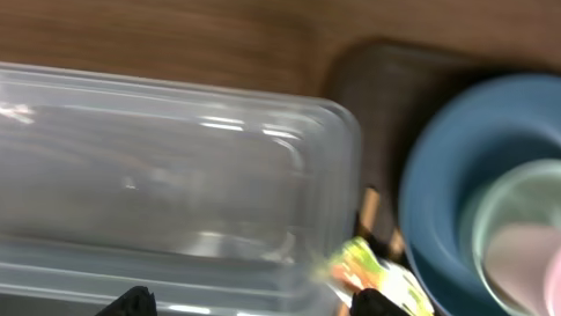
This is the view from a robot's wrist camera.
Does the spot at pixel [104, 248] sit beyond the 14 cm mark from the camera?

Yes

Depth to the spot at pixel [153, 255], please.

30.7 cm

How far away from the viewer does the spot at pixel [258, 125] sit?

32.0 cm

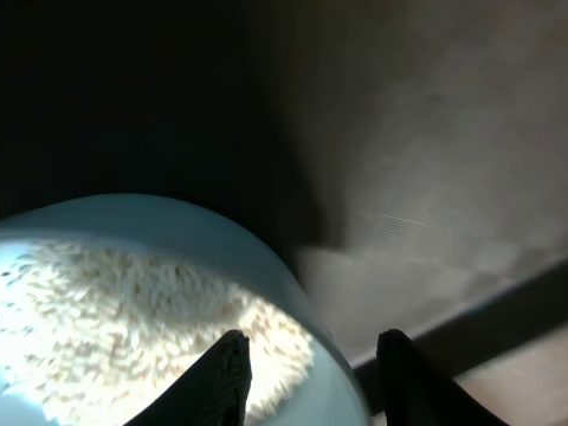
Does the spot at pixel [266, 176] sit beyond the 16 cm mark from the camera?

No

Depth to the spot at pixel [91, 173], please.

10.4 cm

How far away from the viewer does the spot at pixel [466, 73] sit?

9.6 cm

